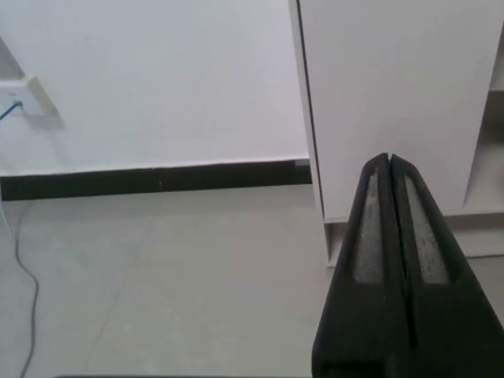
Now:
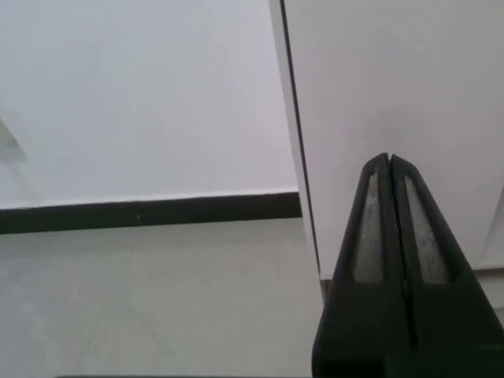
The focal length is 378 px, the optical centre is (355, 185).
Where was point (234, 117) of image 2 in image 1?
[248, 88]
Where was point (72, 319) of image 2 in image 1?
[106, 267]
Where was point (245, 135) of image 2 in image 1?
[257, 105]
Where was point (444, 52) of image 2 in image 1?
[423, 13]
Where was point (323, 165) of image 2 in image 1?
[328, 112]
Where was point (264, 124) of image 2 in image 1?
[274, 94]
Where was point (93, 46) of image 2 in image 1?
[127, 25]
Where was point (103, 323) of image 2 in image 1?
[134, 270]
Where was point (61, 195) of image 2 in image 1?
[93, 162]
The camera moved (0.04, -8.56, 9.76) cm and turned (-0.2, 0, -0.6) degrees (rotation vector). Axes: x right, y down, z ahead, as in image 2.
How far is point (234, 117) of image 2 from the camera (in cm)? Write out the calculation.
In image 1: (248, 88)
Lens distortion: small
Without the rotation = (248, 88) rotated by (0.2, 0, 0.6) degrees = (249, 85)
Disparity in y = 85 - 117 = -32 px
Pixels from centre = 85 - 185 = -100 px
Depth = (focal length * move down - pixels from centre * move ahead) / disparity = (378 * (-8.56) - (-100) * 9.76) / (-32) = (-3235.68 - (-976)) / (-32) = -2259.68 / (-32) = 70.6 cm
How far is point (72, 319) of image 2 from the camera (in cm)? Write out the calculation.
In image 1: (106, 267)
Lens distortion: small
Without the rotation = (106, 267) rotated by (0.2, 0, 0.6) degrees = (105, 263)
Disparity in y = 263 - 319 = -56 px
Pixels from centre = 263 - 185 = 78 px
Depth = (focal length * move down - pixels from centre * move ahead) / disparity = (378 * (-8.56) - 78 * 9.76) / (-56) = (-3235.68 - 761.28) / (-56) = -3996.96 / (-56) = 71.4 cm
